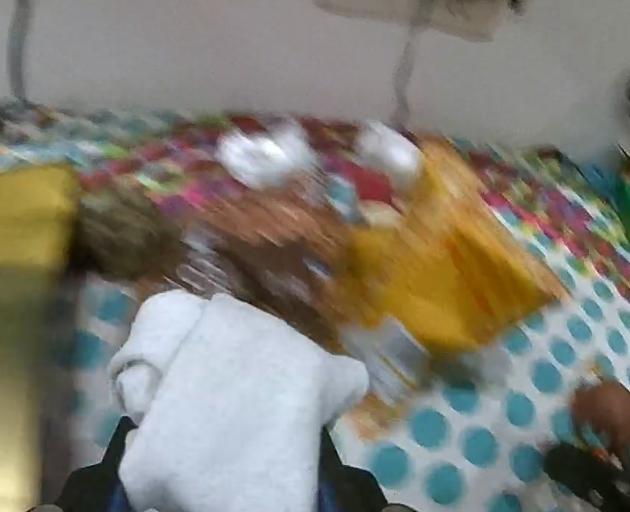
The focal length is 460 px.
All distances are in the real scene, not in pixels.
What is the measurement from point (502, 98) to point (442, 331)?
1.101 feet

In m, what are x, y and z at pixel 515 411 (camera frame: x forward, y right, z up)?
(0.244, 0.124, -0.087)

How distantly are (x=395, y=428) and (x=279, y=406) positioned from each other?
0.15 meters

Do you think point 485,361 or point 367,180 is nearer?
point 485,361

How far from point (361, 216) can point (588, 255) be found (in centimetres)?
22.5

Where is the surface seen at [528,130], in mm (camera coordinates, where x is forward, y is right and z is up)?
(462, 246, 143)

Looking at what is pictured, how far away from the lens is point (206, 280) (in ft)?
0.76

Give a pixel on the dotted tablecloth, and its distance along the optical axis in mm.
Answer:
(436,478), 210 mm

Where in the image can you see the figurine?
(607, 411)

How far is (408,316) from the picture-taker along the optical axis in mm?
205

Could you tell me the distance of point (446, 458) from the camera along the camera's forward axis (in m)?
0.22

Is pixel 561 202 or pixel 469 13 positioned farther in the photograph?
pixel 561 202

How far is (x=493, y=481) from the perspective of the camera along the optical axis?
0.693 feet

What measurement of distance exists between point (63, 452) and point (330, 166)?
0.30 m

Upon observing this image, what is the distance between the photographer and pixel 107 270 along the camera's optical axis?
0.26 meters

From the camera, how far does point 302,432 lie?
95 mm

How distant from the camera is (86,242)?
245mm

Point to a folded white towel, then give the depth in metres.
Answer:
[236, 433], 0.090 metres

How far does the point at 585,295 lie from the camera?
326 mm

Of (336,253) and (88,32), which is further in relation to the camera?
(88,32)
